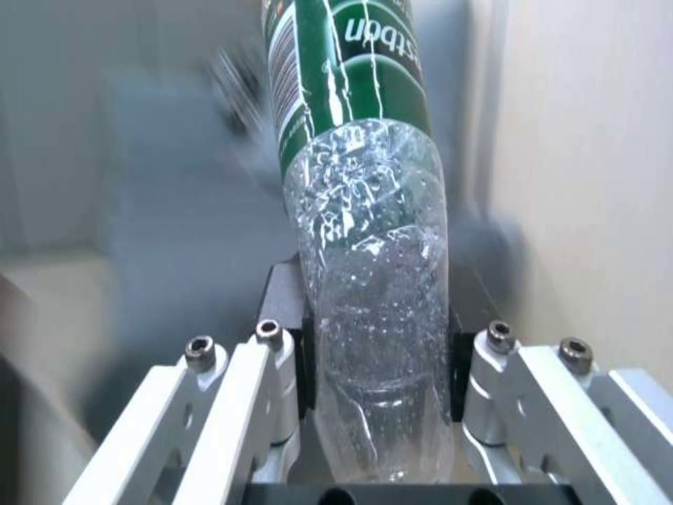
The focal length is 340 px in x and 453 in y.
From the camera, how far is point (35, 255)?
1.350 m

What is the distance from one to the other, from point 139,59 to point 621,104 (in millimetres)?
1607

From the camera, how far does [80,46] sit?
1308mm

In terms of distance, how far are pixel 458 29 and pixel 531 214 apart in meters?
0.360

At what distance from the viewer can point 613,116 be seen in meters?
0.594

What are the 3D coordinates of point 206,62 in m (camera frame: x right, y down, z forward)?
(-0.597, -0.643, 1.524)

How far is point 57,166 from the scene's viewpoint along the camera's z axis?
134.0 cm

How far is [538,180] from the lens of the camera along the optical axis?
27.97 inches

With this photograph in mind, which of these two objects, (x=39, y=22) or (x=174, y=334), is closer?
(x=174, y=334)

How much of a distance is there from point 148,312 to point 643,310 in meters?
0.765

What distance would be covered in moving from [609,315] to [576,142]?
25.1 cm

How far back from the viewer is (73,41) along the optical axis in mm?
1295

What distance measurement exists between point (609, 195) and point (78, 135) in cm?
172.6

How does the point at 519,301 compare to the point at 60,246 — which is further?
the point at 60,246

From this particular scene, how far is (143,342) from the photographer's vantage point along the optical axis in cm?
33.8

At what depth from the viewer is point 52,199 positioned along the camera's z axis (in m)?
1.353

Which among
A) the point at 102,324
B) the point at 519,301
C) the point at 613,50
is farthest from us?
the point at 519,301

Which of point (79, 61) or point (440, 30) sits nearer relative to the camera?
point (440, 30)

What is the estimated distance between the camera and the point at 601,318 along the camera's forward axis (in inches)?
25.33

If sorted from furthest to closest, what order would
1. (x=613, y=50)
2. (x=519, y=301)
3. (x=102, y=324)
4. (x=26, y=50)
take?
(x=26, y=50) > (x=519, y=301) > (x=613, y=50) > (x=102, y=324)

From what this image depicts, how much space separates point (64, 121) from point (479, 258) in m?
1.555

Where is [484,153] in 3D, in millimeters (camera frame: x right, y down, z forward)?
(345, -177, 808)

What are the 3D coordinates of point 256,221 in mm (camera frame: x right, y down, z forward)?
(-149, -41, 614)
